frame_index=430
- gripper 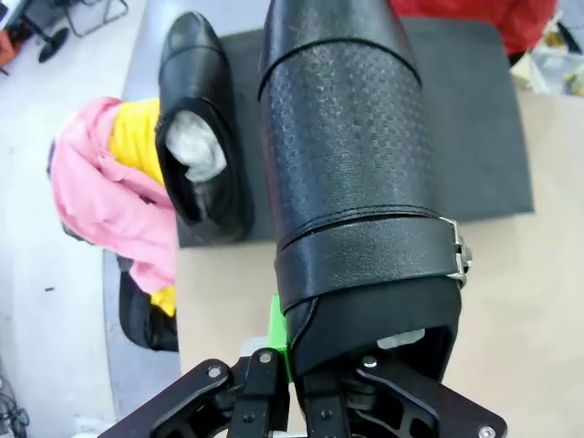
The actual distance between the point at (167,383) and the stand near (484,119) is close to 1.49m.
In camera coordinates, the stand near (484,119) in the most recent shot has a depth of 0.33m.
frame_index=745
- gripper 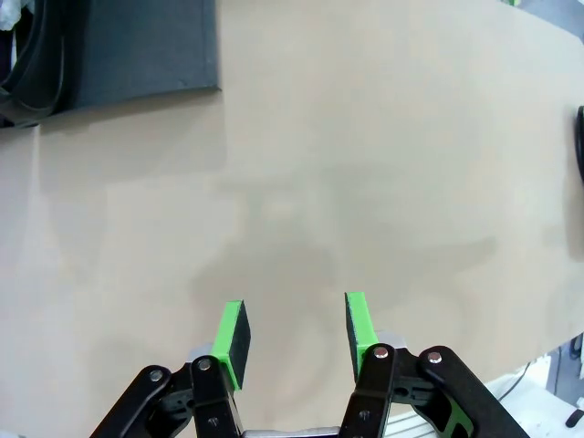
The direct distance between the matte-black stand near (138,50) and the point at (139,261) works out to 0.21m.
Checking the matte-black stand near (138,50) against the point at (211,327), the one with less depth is the matte-black stand near (138,50).
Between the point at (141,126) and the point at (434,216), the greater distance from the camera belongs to the point at (434,216).
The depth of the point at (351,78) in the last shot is 0.35m.
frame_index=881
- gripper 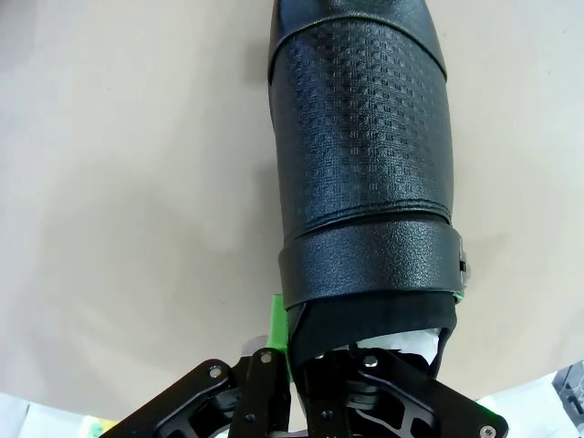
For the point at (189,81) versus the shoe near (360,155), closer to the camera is the shoe near (360,155).
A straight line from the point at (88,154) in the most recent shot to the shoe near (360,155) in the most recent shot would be 0.15m long.
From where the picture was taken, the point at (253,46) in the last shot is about 0.15m away.
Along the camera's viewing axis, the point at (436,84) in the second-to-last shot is 0.36m out.
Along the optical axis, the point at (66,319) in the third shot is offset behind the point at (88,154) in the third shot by 0.04m.
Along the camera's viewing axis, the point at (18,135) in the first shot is 1.77m out.
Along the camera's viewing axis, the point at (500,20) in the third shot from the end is 0.43m out.
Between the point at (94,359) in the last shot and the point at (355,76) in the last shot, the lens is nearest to the point at (355,76) in the last shot.
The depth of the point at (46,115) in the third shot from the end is 1.75m.
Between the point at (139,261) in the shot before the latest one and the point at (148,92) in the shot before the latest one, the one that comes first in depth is the point at (148,92) in the shot before the latest one.
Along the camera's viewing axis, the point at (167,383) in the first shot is 1.28m out.
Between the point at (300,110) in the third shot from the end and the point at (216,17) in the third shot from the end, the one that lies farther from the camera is the point at (216,17) in the third shot from the end.
